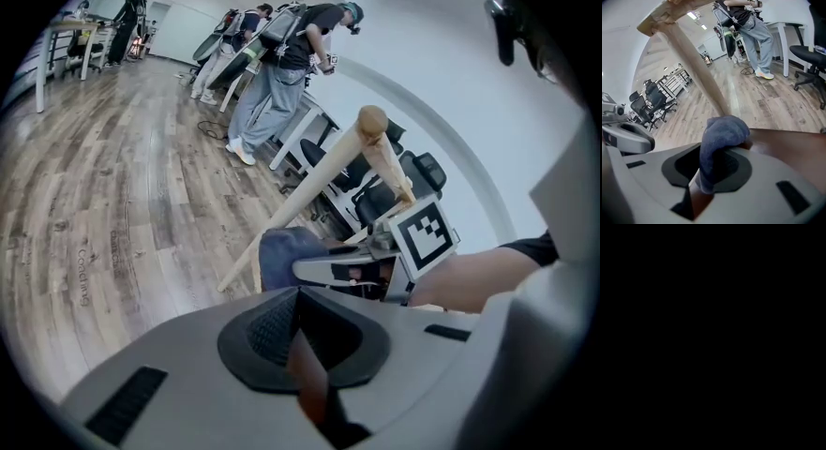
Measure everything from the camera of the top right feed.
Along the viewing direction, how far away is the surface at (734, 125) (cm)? 9.3 centimeters
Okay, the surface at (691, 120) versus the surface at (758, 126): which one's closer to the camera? The surface at (758, 126)
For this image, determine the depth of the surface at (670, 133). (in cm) 105.4 centimeters
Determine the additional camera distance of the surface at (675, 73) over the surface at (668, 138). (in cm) 74.3 centimeters
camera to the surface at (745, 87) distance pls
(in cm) 89.9 centimeters
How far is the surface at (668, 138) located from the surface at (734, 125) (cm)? 130.4 centimeters
